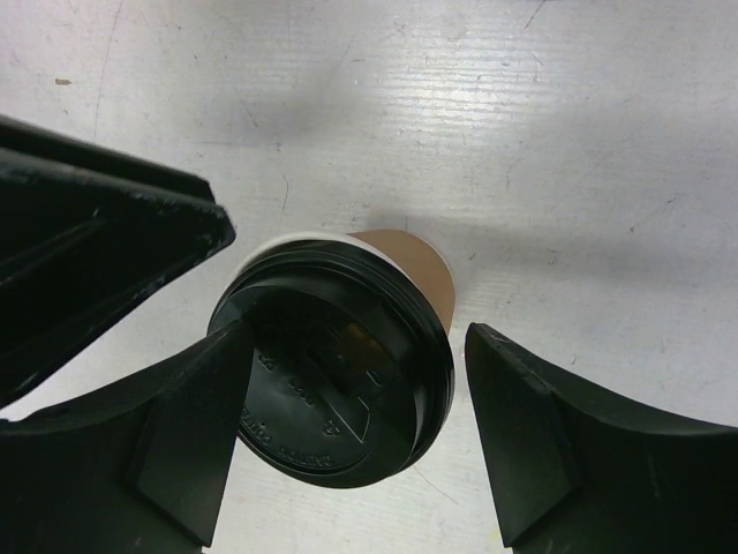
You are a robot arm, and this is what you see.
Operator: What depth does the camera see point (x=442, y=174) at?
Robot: about 0.218 metres
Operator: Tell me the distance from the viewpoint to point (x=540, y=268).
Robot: about 0.216 metres
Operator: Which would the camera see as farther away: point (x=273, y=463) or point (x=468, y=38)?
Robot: point (x=468, y=38)
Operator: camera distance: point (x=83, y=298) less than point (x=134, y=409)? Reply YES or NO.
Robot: NO
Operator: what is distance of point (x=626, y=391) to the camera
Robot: about 0.220 metres
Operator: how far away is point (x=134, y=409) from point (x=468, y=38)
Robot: about 0.195 metres
